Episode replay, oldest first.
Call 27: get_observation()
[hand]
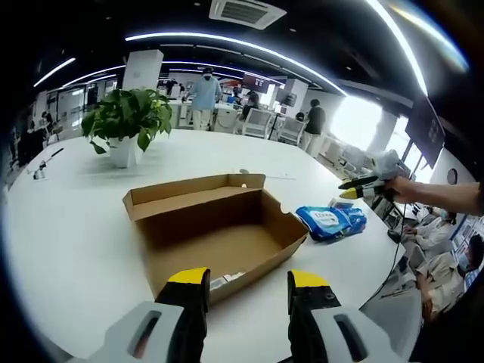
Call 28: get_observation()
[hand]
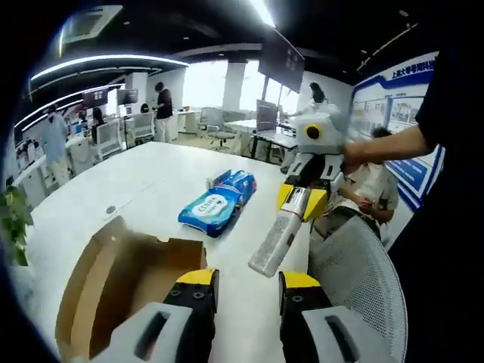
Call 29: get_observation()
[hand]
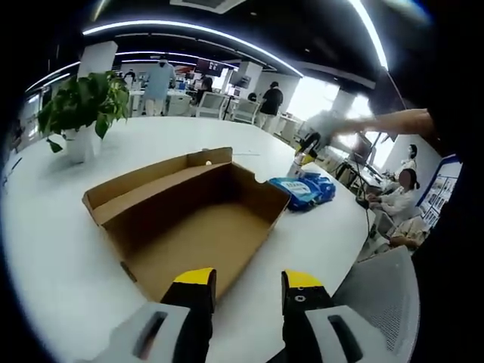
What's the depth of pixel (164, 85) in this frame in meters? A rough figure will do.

Around 1.80 m.

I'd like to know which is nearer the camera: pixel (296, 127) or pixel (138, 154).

Pixel (138, 154).

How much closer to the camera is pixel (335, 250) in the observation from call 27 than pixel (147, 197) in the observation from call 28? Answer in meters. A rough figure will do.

0.07 m.

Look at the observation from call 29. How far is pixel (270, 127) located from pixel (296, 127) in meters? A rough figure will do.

Around 0.91 m.

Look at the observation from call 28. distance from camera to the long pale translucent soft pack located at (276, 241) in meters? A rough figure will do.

Around 0.17 m.

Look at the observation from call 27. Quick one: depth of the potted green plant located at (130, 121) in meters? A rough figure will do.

Around 0.34 m.

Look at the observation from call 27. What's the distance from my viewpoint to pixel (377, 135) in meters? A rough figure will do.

Around 3.12 m.

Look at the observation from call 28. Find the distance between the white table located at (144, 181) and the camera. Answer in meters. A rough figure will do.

Around 0.54 m.

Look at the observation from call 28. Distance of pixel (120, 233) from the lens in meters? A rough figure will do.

Around 0.22 m.

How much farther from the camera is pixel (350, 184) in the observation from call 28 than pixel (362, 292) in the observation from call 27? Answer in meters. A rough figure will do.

0.65 m.

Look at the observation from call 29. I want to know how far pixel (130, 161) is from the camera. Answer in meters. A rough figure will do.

Around 0.37 m.

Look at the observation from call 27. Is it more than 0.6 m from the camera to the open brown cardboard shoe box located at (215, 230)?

No.

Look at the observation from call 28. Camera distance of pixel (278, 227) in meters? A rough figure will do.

Around 0.18 m.

